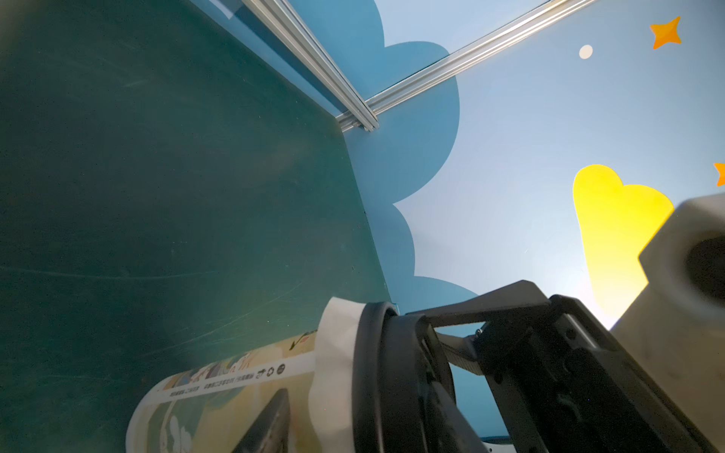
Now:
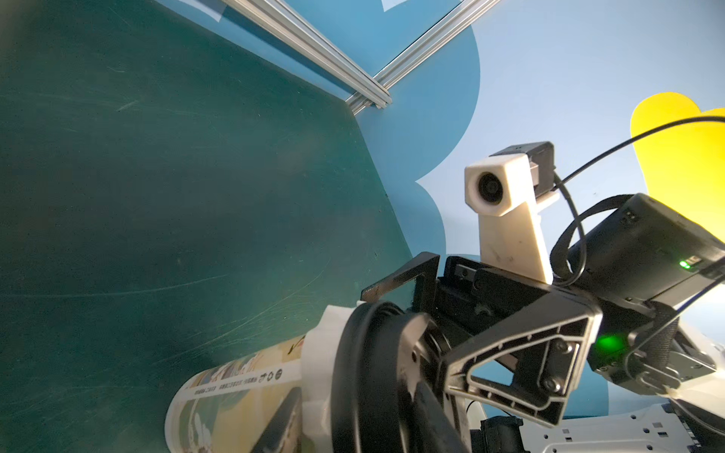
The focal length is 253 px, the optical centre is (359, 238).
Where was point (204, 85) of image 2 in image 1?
[212, 78]
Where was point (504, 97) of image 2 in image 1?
[477, 142]
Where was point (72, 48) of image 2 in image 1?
[89, 16]
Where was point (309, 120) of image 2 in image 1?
[304, 130]
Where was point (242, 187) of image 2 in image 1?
[239, 185]
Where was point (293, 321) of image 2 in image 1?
[275, 325]
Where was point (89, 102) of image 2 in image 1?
[100, 74]
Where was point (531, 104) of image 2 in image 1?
[498, 152]
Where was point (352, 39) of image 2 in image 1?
[352, 64]
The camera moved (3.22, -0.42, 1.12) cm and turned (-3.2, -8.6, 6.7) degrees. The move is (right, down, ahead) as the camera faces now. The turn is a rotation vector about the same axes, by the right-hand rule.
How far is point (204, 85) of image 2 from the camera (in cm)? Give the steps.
Same point in image 1: (212, 78)
Lens distortion: small, but non-square pixels can throw off triangulation
Estimated depth ≈ 26.5 cm
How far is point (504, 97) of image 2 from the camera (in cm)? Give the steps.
Same point in image 1: (477, 142)
Lens distortion: small, but non-square pixels can throw off triangulation
Estimated depth ≈ 52.9 cm
